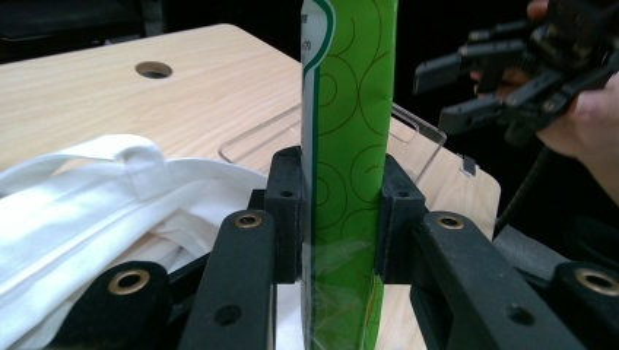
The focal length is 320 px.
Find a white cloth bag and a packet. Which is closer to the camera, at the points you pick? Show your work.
White cloth bag: at (136, 206), depth ~ 21.6 cm
Packet: at (346, 25), depth ~ 7.3 cm
Compare the depths: 7.3 < 21.6
Closer to the camera: packet
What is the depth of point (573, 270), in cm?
6.4
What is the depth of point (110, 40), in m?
0.95
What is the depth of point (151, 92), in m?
0.42
